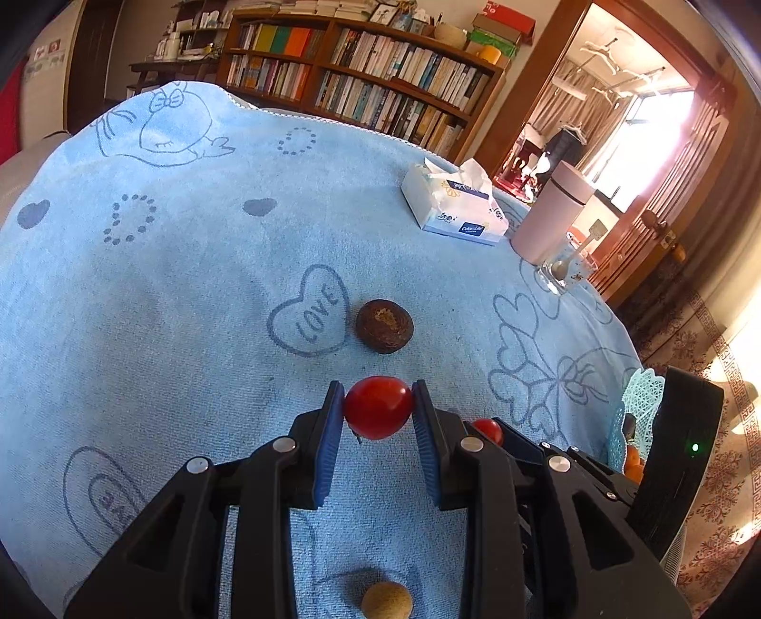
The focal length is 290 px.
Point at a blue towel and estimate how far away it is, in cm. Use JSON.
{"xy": [190, 266], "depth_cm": 17.9}
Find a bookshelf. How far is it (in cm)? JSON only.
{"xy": [361, 71], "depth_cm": 101.1}
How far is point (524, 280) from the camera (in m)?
0.34
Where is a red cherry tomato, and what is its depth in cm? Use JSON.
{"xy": [377, 406], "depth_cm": 11.4}
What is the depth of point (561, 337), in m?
0.30
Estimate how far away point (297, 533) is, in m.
0.11
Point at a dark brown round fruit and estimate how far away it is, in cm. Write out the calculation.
Position in the image: (384, 326)
Edges: (361, 307), (405, 345)
Apparent size = √((405 − 361)² + (345 − 307)²) = 58 px
True size ≈ 4.0 cm
Depth = focal length × true size ÷ apparent size = 290 × 4.0 ÷ 58 = 20.0 cm
